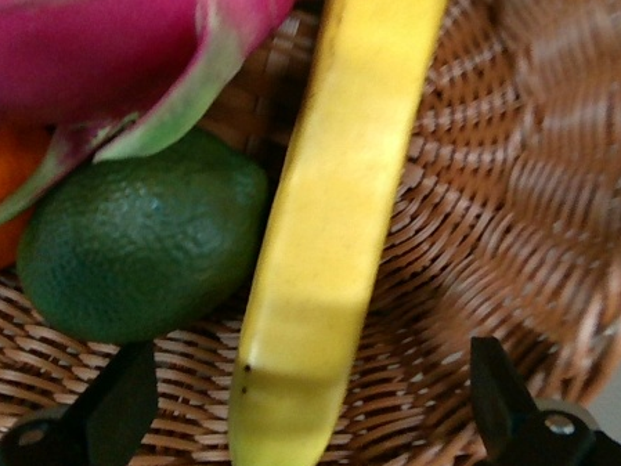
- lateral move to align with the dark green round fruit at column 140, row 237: left 5.0 cm
